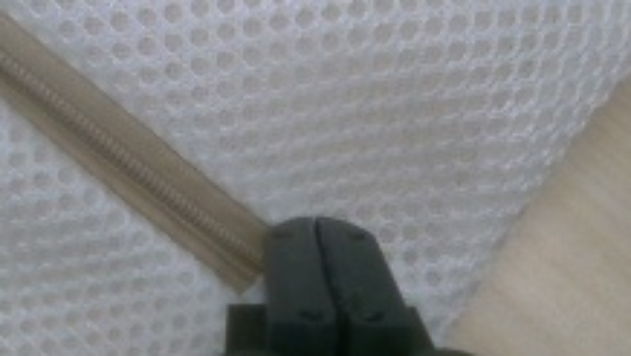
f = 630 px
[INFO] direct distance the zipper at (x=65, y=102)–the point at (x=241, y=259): 4 centimetres
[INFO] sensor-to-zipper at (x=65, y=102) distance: 10 centimetres
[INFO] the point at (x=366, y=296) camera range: 7 centimetres
